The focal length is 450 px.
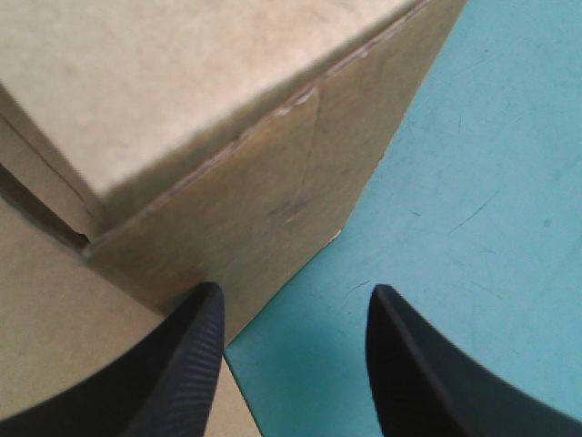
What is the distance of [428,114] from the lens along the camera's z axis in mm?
280

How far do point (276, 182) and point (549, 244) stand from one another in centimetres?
21.7

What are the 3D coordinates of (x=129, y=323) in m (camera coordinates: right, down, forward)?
(-0.088, 0.069, 0.249)

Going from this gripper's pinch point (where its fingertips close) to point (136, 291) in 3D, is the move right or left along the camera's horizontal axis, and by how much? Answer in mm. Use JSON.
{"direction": "left", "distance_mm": 33}

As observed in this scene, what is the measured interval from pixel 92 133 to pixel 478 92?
0.269 meters

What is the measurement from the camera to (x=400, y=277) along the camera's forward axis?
0.254 metres

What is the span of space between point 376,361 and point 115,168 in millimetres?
77

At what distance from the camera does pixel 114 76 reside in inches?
2.70

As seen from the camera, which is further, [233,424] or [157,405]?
[233,424]

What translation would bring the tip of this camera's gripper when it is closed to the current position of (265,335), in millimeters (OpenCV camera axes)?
(-15, 44, 125)

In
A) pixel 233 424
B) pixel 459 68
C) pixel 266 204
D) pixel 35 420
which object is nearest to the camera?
pixel 35 420

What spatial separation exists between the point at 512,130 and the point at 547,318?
0.362 feet

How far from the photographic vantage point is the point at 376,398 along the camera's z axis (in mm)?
110

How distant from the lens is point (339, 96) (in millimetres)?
93

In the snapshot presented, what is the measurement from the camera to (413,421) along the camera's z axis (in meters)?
0.083

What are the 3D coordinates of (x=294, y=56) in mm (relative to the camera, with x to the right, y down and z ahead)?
(1, -24, 77)

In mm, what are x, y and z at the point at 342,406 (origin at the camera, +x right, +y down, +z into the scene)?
(28, 110, 238)

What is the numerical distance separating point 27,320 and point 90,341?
3.8cm

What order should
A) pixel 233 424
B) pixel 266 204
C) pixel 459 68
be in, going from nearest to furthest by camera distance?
1. pixel 266 204
2. pixel 233 424
3. pixel 459 68

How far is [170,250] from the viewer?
0.089 metres

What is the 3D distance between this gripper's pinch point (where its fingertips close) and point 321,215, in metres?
0.055

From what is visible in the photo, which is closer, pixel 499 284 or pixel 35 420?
pixel 35 420

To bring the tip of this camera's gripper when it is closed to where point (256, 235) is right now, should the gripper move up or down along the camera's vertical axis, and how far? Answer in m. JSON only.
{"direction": "up", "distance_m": 0.022}

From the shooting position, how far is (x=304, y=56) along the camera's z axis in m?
0.077

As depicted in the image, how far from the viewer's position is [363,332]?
9.72 inches

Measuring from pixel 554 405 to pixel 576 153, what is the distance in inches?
5.64

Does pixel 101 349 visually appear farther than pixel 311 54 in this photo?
Yes
